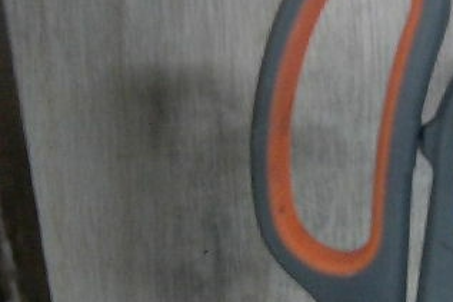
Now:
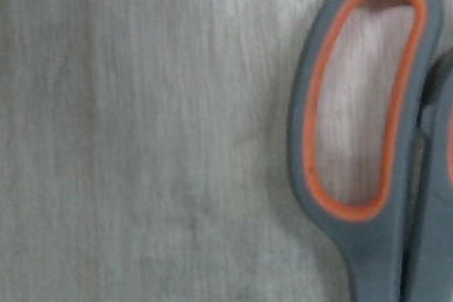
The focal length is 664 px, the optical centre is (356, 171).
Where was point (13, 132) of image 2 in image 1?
[45, 29]
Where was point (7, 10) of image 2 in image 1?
out of view
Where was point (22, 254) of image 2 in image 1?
[55, 148]
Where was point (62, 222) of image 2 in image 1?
[93, 117]
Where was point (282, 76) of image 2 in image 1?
out of view
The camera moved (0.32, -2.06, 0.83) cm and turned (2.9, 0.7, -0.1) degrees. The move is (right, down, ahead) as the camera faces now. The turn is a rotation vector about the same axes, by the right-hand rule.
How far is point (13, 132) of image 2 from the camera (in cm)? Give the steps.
Match in image 1: (45, 29)
Lens distortion: small
With the camera's turn undone = (45, 29) rotated by (-2.9, -0.7, 0.1) degrees = (38, 63)
Shift in y = 63 − 132 = -69 px
Pixels from centre = 63 − 171 = -108 px
Depth = (focal length × move down − pixels from centre × move ahead) / shift = (664 × (-2.06) − (-108) × 0.83) / (-69) = (-1367.84 − (-89.64)) / (-69) = -1278.2 / (-69) = 18.5 cm
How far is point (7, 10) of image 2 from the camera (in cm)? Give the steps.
Match in image 1: out of view, so can't triangulate
Estimated depth ≈ 17.9 cm
